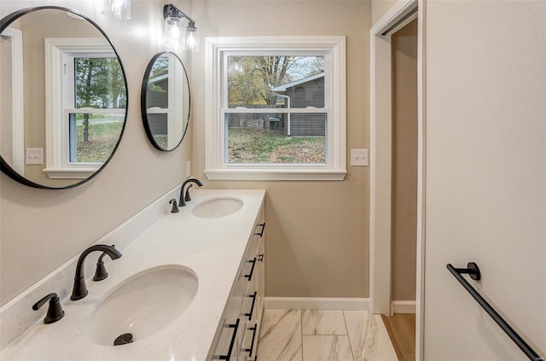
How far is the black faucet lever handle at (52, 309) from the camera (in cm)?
86.7
